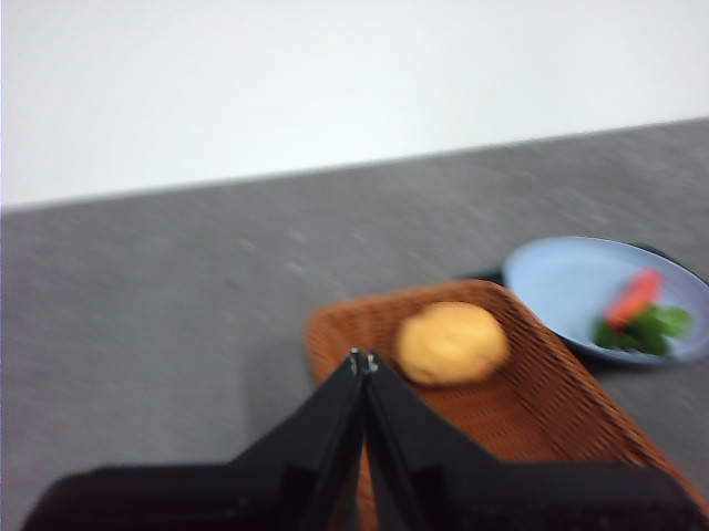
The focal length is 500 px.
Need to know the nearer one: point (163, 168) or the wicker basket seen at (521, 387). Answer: the wicker basket seen at (521, 387)
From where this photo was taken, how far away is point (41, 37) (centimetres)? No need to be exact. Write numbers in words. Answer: sixty-three centimetres
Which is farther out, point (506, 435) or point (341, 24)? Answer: point (341, 24)
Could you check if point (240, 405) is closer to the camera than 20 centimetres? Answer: nope
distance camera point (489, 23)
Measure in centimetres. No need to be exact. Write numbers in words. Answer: eighty centimetres
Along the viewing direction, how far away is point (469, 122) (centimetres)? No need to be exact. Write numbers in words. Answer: eighty-nine centimetres
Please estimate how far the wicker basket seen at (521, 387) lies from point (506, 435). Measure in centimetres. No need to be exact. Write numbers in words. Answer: five centimetres
